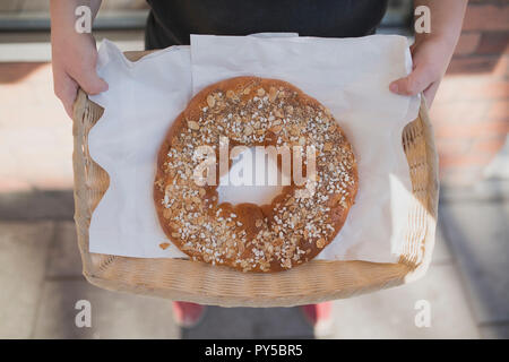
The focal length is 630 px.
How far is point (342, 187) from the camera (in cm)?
85.3
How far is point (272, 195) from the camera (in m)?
0.894
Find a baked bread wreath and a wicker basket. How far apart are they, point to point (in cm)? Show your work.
Baked bread wreath: pixel (253, 222), depth ≈ 85.0 cm
Wicker basket: pixel (249, 283), depth ≈ 83.1 cm
Gap across the image ≈ 8.0 cm
Depth gap = 85.0 - 83.1 = 1.9 cm
Total distance = √(gap across the image² + depth gap²) = √(8.0² + 1.9²) = 8.2 cm
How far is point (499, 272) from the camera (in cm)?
123.9
